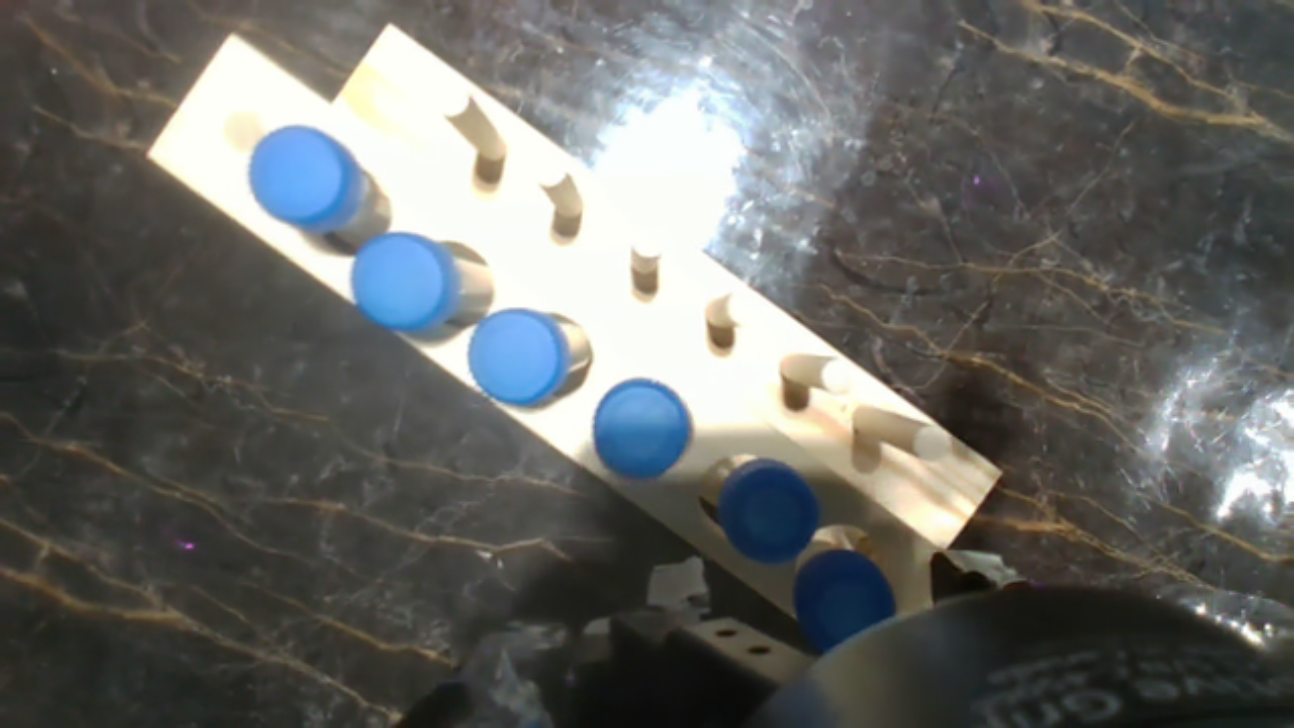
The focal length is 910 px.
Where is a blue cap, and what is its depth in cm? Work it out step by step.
Pixel: (639, 417)
Opposite edges: (619, 474), (662, 387)
Size in pixels = sqrt((662 - 619)^2 + (474 - 387)^2) = 97 px
Physical size: about 2.0 cm
Distance = focal length * physical size / size in pixels = 910 * 2.0 / 97 = 18.8 cm
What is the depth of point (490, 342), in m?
0.19
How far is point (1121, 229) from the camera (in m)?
0.30
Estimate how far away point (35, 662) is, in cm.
30.3
